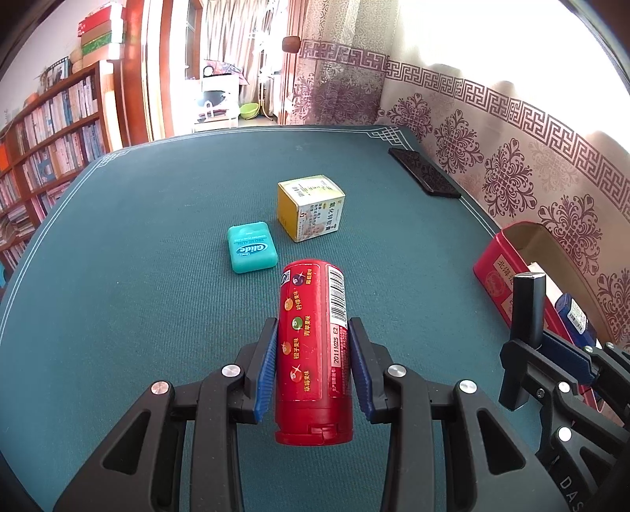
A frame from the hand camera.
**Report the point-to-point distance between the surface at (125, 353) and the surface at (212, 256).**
Roughly 11.9 centimeters.

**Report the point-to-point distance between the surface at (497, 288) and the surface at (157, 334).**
Roughly 32.1 centimeters.

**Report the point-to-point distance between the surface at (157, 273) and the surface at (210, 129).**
Roughly 311.0 centimeters.

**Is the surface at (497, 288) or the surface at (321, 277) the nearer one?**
The surface at (321, 277).

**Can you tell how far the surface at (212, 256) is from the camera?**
Roughly 21.2 centimeters.

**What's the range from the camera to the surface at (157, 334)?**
Roughly 15.3 centimeters.

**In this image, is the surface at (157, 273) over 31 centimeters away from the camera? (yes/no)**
No.

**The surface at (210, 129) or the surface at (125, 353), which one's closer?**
The surface at (125, 353).

